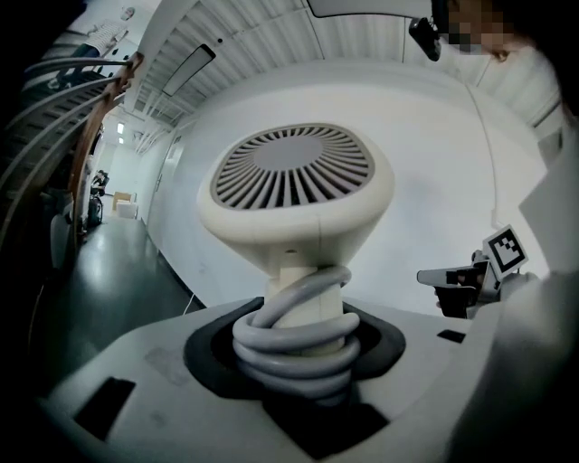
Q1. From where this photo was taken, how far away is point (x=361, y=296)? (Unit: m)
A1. approx. 0.537m

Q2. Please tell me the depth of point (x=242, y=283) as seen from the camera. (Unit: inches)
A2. approx. 31.2in

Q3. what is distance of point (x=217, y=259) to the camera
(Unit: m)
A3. approx. 0.905m

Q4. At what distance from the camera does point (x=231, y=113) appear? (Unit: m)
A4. approx. 1.084m

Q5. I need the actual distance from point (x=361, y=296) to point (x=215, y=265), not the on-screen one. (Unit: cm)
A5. approx. 94.6cm

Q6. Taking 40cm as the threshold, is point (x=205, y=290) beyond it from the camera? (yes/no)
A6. yes

